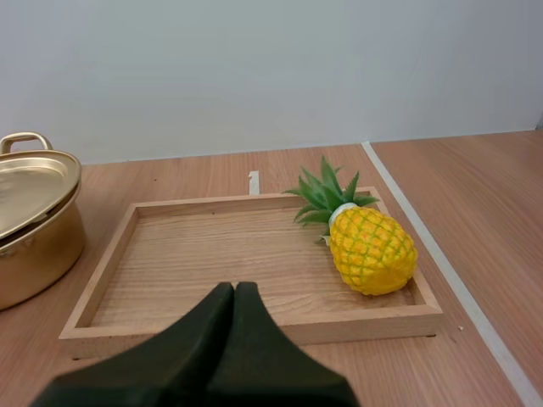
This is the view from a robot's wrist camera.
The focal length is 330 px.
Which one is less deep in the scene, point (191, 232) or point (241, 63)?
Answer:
point (191, 232)
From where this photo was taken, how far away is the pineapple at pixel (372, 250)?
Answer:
22.0 centimeters
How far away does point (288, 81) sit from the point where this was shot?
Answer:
42.5 centimeters
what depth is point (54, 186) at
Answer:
29.1 centimeters
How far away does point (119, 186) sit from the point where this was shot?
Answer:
42.8 centimeters
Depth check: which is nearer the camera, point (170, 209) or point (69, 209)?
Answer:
point (69, 209)
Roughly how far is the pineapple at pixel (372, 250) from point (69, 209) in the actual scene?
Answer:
25.5 centimeters
